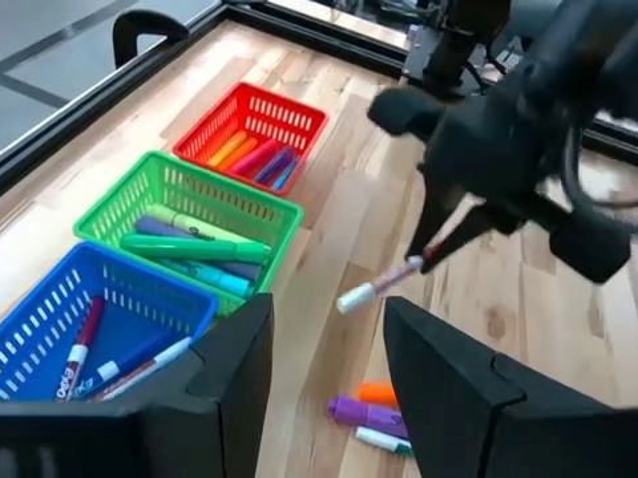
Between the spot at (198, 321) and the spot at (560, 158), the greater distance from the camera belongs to the spot at (198, 321).
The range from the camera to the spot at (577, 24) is 0.24m.
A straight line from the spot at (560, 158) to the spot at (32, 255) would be 0.40m long.
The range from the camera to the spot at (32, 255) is 0.35m.
